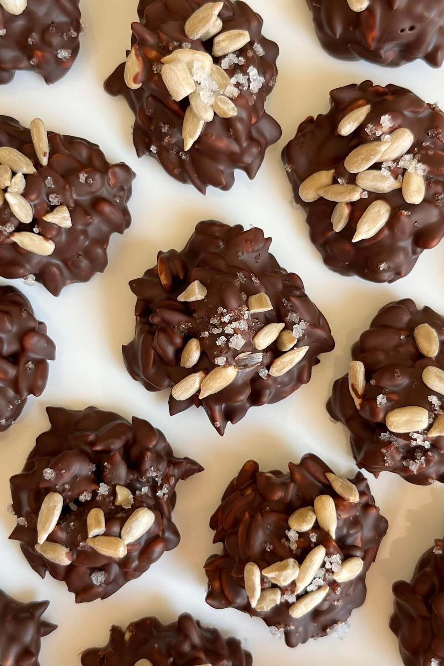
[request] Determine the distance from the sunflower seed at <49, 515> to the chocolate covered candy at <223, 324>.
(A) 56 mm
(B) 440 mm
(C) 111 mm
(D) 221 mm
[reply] (A) 56 mm
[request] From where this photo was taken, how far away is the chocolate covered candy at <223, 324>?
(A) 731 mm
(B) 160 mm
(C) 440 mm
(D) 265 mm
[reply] (B) 160 mm
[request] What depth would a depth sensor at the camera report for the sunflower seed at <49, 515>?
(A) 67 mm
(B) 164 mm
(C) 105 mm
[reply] (B) 164 mm
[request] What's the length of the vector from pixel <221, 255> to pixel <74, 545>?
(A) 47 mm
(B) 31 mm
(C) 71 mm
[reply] (C) 71 mm
